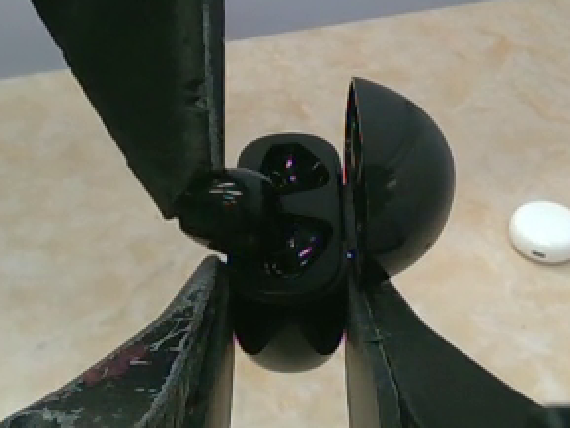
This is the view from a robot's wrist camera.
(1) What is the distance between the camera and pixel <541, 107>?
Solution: Around 0.640 metres.
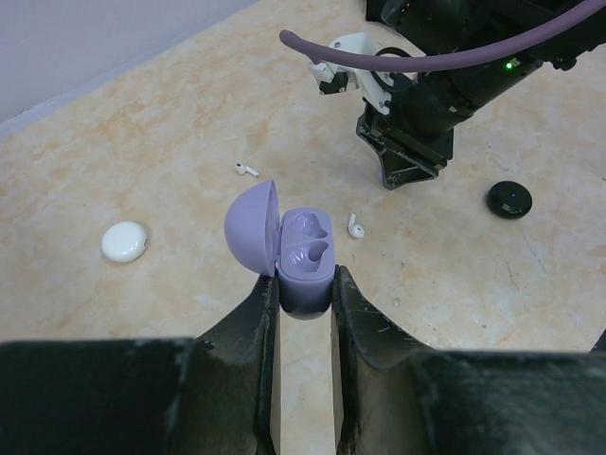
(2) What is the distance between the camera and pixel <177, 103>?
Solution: Around 0.542 metres.
